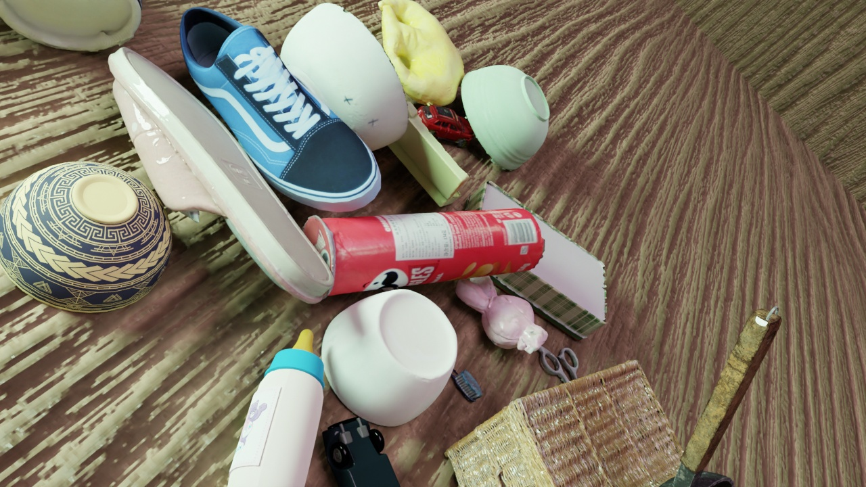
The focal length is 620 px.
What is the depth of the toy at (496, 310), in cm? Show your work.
Edge pixels: (476, 277), (532, 352)
Actual size across the line of sight ≈ 10.0 cm
Size in pixels = sqrt((532 - 476)^2 + (352 - 277)^2) = 94 px
Distance = focal length * actual size / size in pixels = 620 * 10.0 / 94 = 66.0 cm
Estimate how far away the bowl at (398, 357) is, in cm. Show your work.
Edge pixels: (389, 290), (389, 426)
Actual size across the line of sight ≈ 11.8 cm
Size in pixels = 426 - 290 = 136 px
Distance = focal length * actual size / size in pixels = 620 * 11.8 / 136 = 53.8 cm
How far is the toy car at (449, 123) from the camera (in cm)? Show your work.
Edge pixels: (419, 107), (470, 140)
Actual size across the line of sight ≈ 8.0 cm
Size in pixels = sqrt((470 - 419)^2 + (140 - 107)^2) = 61 px
Distance = focal length * actual size / size in pixels = 620 * 8.0 / 61 = 81.3 cm
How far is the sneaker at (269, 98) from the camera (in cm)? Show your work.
Edge pixels: (183, 14), (364, 206)
Actual size across the line of sight ≈ 23.0 cm
Size in pixels = sqrt((364 - 183)^2 + (206 - 14)^2) = 264 px
Distance = focal length * actual size / size in pixels = 620 * 23.0 / 264 = 54.0 cm
